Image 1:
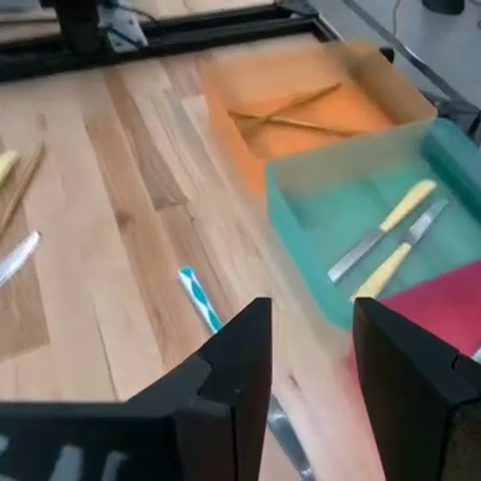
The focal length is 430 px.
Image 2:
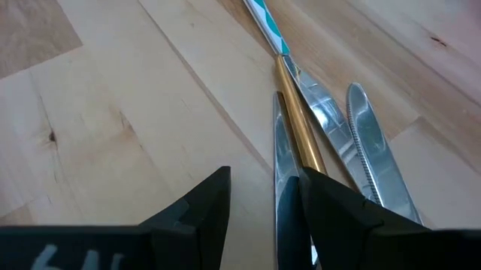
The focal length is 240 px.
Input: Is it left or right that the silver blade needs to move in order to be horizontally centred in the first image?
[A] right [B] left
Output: [A] right
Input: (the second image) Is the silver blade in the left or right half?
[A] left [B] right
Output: [B] right
